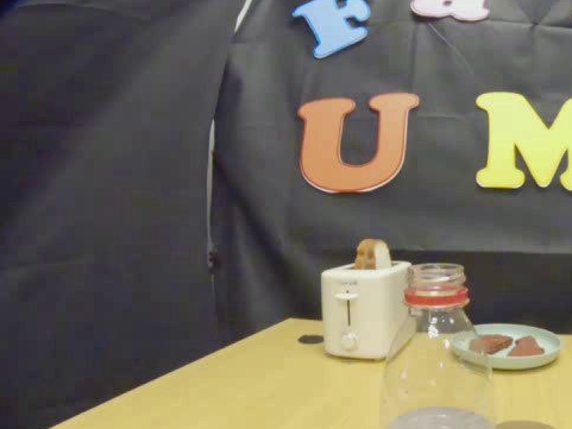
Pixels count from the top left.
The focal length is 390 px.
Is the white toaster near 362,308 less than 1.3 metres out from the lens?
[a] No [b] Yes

[b]

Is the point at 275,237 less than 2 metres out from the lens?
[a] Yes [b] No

[a]

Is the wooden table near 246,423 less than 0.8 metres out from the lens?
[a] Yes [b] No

[a]

